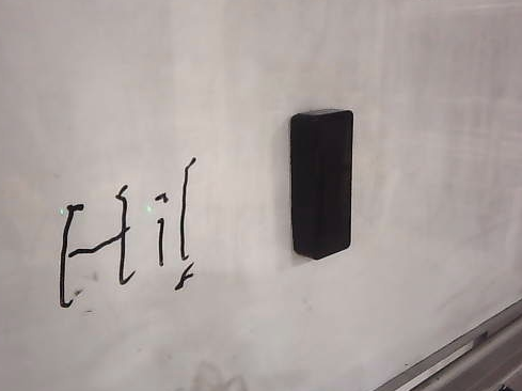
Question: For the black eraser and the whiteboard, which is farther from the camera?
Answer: In terms of distance to the camera, between the black eraser and the whiteboard the larger belongs to the black eraser.

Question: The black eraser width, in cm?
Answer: Side to side, the width of the black eraser is about 5.4 cm.

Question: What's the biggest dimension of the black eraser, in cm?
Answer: The maximum extent of the black eraser is roughly 12.7 cm.

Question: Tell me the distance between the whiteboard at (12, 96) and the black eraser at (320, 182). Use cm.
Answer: The segment joining the whiteboard and the black eraser has a length of 24.0 cm.

